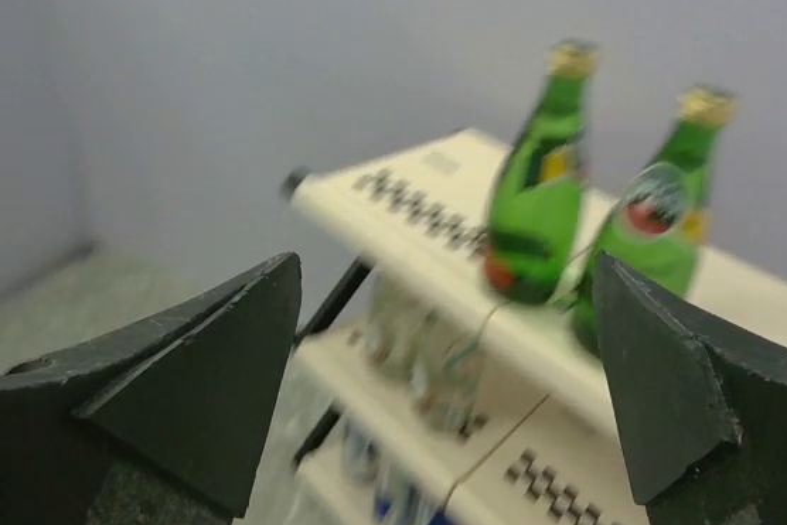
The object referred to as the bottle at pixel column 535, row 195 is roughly seven inches long.
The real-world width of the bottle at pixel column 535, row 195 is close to two inches.
